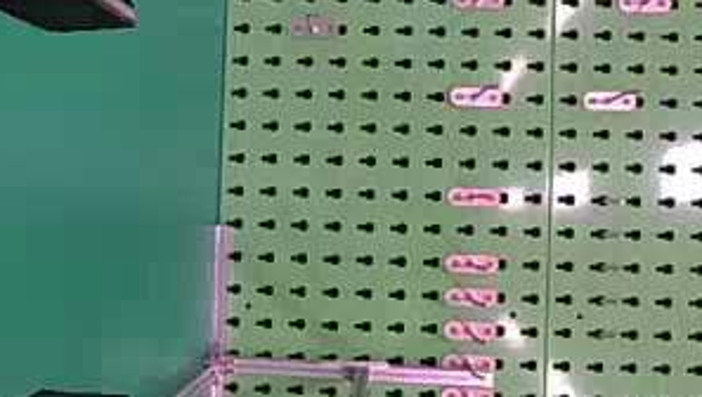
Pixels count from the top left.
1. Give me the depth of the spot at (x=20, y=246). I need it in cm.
The spot at (x=20, y=246) sits about 37.3 cm away.
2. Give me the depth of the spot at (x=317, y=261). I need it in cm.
The spot at (x=317, y=261) sits about 77.1 cm away.
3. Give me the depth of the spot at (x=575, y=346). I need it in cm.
The spot at (x=575, y=346) sits about 74.0 cm away.
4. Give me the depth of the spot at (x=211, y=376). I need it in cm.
The spot at (x=211, y=376) sits about 71.3 cm away.
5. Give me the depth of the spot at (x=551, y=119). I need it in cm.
The spot at (x=551, y=119) sits about 75.4 cm away.
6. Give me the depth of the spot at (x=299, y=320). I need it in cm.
The spot at (x=299, y=320) sits about 78.5 cm away.
